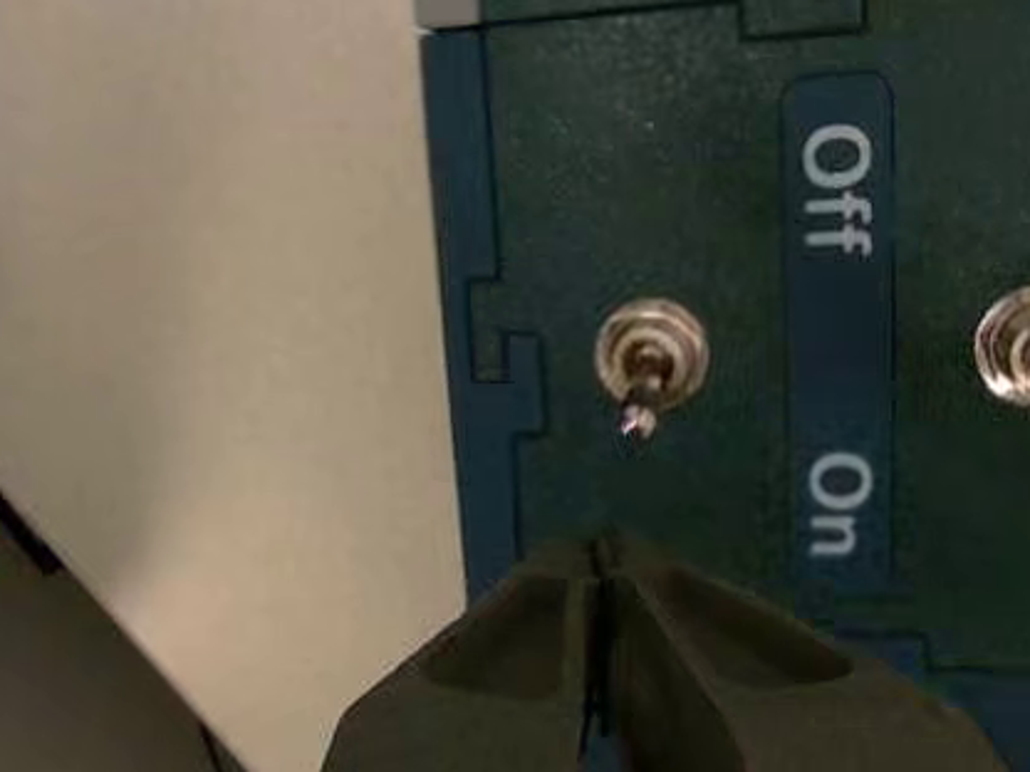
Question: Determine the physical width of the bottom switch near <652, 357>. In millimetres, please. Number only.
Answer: 18

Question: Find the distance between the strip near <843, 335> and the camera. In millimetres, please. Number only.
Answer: 158

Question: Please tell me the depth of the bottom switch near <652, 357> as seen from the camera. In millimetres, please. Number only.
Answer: 163

